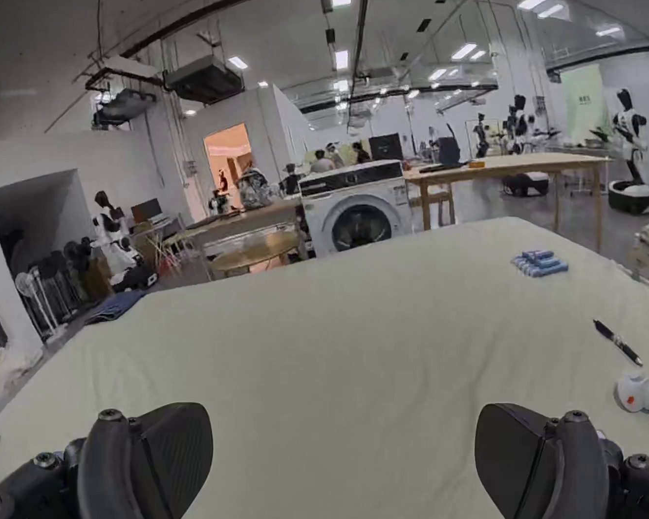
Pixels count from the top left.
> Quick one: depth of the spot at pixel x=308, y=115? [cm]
It's about 799 cm away.
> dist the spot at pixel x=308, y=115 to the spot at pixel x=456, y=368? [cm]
895 cm or so.
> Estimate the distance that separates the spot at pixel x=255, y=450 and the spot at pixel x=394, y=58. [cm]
roughly 956 cm
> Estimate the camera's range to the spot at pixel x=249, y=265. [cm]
It's roughly 178 cm from the lens.
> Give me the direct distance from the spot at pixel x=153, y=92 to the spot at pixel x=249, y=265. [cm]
About 596 cm, straight-line.
